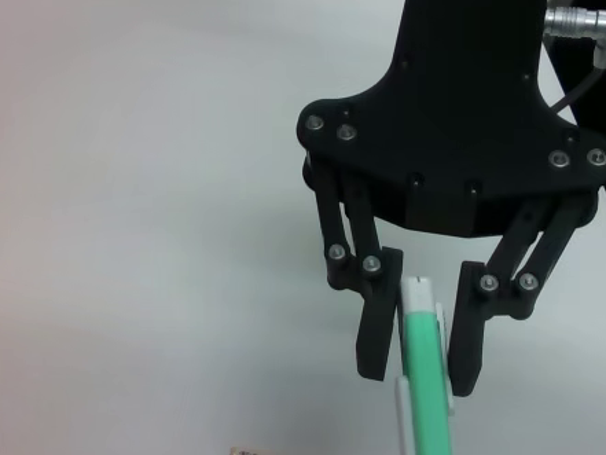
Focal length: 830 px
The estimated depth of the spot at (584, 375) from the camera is 0.401 m.
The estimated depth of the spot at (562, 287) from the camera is 0.443 m.
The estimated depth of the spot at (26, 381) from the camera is 0.334 m.
